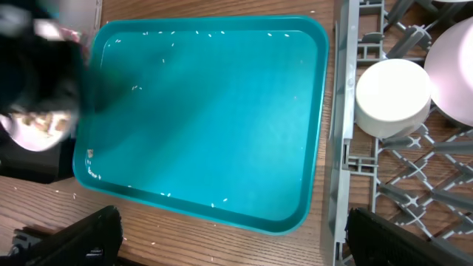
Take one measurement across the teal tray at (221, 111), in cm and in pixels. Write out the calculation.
Physical span: about 30.3 cm
Edge pixels: (188, 214), (211, 17)
Apparent span = sqrt((211 - 188)^2 + (214 - 17)^2) = 198 px
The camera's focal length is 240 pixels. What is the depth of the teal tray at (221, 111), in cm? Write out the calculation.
Depth = focal length * physical span / apparent span = 240 * 30.3 / 198 = 36.7 cm
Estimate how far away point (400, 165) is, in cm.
28.8
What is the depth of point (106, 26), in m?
0.43
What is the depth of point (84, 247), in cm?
7.2
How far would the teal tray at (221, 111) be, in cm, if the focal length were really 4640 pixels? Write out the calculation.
Depth = focal length * physical span / apparent span = 4640 * 30.3 / 198 = 710.1 cm
